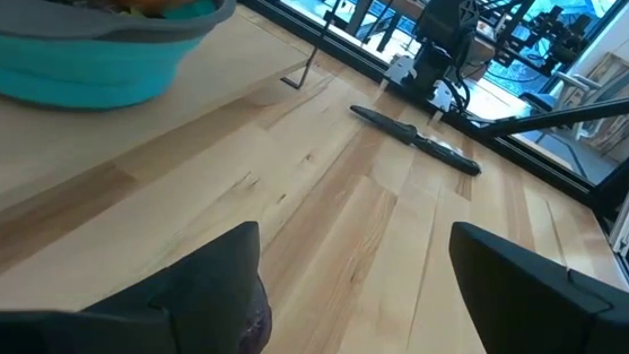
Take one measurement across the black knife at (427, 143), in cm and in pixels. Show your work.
True span ≈ 20.0 cm
Edges: (353, 106), (480, 170)
Span in pixels = √((480 - 353)² + (170 - 106)²) = 142 px
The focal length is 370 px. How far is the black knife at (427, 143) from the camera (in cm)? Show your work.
Depth = focal length · true span / span in pixels = 370 · 20.0 / 142 = 52.1 cm
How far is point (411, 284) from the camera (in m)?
0.303
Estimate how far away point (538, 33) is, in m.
2.004
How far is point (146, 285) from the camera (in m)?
0.066
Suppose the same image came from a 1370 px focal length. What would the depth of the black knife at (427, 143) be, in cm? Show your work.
Depth = focal length · true span / span in pixels = 1370 · 20.0 / 142 = 193.0 cm
